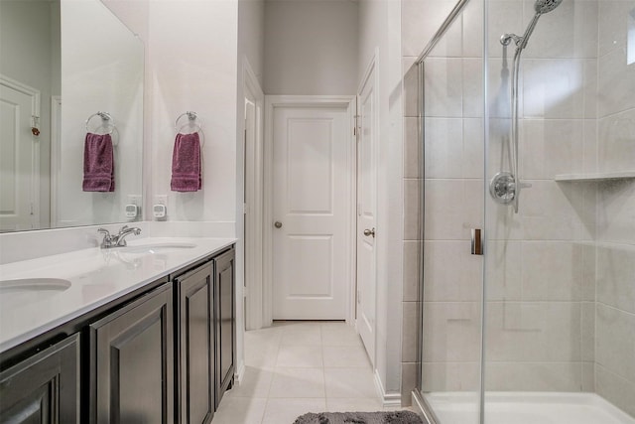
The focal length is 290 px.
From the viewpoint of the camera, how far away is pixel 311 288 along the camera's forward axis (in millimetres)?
2619

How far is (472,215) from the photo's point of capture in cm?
119

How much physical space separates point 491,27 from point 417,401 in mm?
1721

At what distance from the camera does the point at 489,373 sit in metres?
1.11

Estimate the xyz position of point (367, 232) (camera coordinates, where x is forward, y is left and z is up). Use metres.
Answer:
(1.98, -0.34, -0.14)

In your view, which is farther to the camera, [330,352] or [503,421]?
[330,352]

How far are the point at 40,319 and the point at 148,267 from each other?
1.40ft

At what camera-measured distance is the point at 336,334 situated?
94.2 inches

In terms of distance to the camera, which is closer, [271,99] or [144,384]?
[144,384]

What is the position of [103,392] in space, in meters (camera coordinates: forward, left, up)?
(0.63, 0.47, -0.39)

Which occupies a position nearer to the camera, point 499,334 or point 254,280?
point 499,334

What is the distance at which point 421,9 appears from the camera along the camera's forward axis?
148 centimetres

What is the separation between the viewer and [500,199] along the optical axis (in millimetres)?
1122

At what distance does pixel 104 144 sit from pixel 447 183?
5.50 ft

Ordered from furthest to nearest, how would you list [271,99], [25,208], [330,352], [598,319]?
[271,99] > [330,352] > [598,319] > [25,208]

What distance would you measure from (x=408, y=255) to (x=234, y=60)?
58.6 inches

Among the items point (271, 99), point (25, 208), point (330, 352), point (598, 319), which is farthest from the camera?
point (271, 99)

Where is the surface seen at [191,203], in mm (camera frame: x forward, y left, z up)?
(1719, 747, 53)

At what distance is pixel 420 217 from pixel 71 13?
1.82m

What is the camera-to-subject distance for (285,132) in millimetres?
2582

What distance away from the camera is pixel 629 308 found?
114 centimetres

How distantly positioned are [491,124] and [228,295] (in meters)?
1.44

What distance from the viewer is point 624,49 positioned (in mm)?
1127
